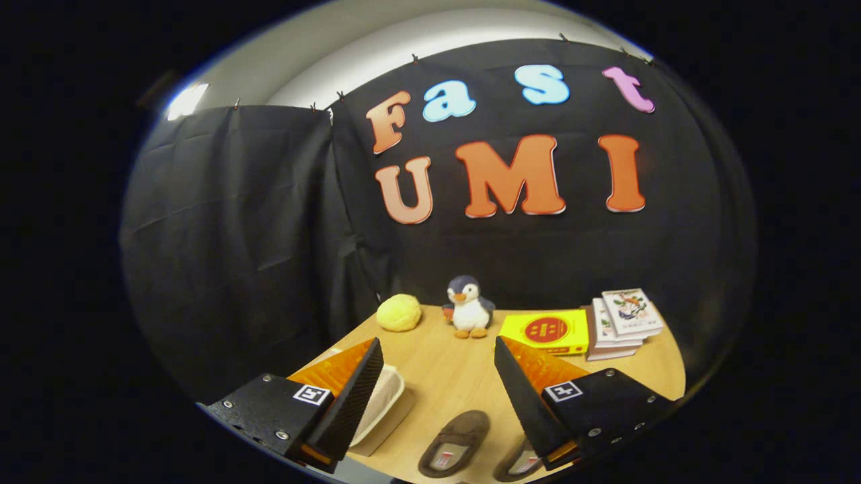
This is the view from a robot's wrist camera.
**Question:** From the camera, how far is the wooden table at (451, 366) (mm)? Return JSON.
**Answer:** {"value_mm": 543}

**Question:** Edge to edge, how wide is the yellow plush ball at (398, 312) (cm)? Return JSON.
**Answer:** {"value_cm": 16.8}

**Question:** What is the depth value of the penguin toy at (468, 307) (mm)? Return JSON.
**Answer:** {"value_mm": 674}

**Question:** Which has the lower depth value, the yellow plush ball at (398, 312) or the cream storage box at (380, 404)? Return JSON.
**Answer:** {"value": "cream storage box"}

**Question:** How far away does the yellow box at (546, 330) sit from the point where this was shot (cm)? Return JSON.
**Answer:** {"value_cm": 54.3}

